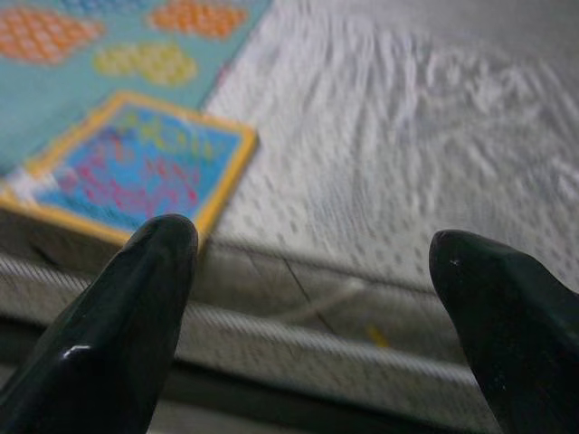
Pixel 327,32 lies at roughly 63.1cm from the camera.
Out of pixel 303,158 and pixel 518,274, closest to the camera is pixel 518,274.
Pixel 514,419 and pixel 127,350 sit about 7.0cm from each other.
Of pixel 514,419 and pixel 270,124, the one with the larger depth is pixel 270,124.
